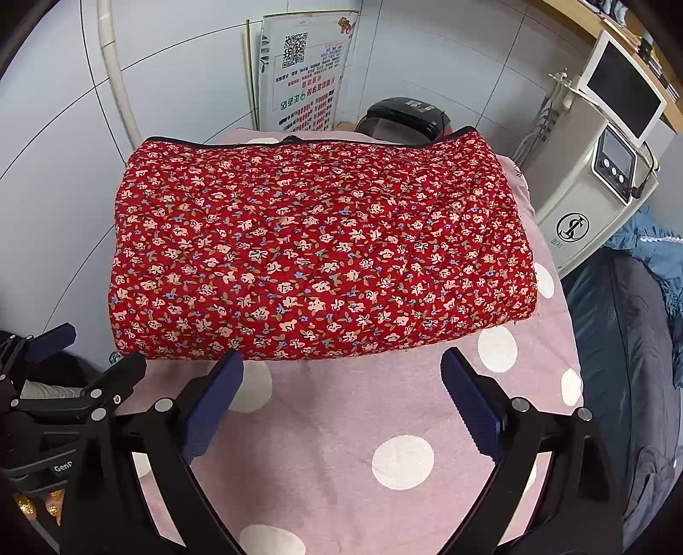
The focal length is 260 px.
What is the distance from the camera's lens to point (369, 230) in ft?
0.926

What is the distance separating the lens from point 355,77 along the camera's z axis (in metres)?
0.982

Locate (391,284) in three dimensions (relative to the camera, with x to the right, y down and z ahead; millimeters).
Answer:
(54, 8, 271)

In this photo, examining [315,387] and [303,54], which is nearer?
[315,387]

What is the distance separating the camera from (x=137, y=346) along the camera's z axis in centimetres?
23.0

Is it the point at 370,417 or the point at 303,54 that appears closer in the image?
the point at 370,417

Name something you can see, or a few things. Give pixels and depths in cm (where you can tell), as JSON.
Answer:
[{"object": "screen", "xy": [617, 151]}, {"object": "printed poster", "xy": [303, 73], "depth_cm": 73.4}, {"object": "pink cover", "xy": [384, 448], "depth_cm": 23.9}]

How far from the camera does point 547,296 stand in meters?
0.347

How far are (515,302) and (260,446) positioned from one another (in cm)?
34.2

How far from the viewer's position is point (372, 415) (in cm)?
25.6

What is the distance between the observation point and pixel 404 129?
90.4 cm

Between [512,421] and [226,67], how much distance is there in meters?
0.837

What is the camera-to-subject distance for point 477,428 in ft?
0.260

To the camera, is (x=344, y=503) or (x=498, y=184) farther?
(x=498, y=184)

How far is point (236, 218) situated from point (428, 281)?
0.731 feet

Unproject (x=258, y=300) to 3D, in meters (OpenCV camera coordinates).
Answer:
(-0.080, 0.023, 0.253)

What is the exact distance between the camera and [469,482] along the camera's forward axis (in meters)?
0.218

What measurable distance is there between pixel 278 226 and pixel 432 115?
3.110 ft
